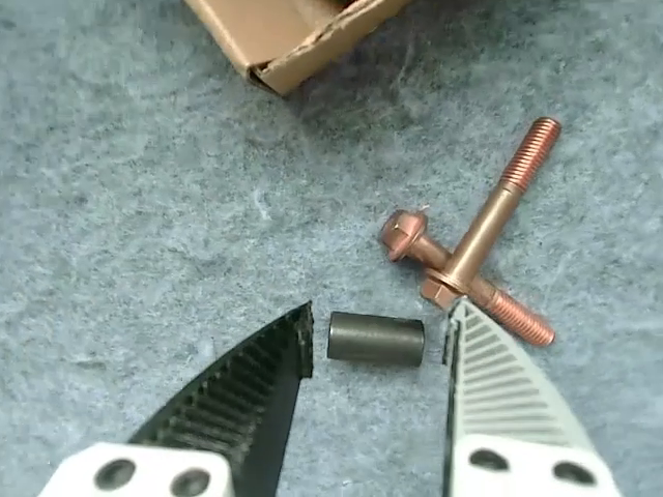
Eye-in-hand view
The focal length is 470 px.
the loose sleeve at pixel (376,339) real width (centimetres) ... 1.7
length estimate for the loose sleeve at pixel (376,339) (centimetres) ... 3.4
camera-to-loose sleeve at pixel (376,339) distance (centimetres) ... 16.7
